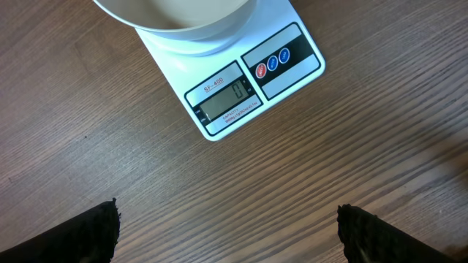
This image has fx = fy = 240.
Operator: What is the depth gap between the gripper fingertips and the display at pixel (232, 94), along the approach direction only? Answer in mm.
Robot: 176mm
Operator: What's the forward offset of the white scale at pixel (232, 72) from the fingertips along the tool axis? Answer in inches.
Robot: 7.2in
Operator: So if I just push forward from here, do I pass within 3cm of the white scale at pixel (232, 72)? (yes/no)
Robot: Yes
